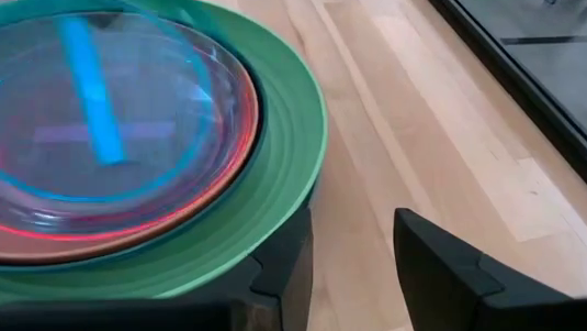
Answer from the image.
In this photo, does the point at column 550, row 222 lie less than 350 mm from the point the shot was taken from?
Yes
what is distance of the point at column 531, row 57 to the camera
About 2356 mm
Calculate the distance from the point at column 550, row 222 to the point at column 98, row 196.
About 296 mm
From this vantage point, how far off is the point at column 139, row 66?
About 248 mm
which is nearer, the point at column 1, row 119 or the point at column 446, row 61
The point at column 1, row 119
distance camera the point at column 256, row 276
About 66 mm
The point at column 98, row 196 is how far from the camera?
About 191 mm
